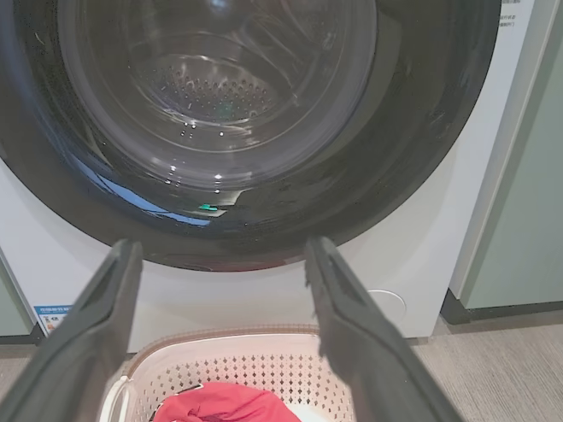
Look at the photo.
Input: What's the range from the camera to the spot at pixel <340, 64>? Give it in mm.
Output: 429 mm
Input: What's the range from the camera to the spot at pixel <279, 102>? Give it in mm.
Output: 457 mm
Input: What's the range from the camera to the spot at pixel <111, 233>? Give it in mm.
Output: 461 mm
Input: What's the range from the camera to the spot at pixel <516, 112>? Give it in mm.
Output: 484 mm
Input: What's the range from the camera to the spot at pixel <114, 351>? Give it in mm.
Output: 80 mm
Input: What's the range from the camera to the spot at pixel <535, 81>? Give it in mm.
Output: 459 mm
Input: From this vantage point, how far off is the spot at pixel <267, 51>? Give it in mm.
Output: 423 mm
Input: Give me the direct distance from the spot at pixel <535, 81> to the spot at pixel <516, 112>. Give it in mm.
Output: 37 mm
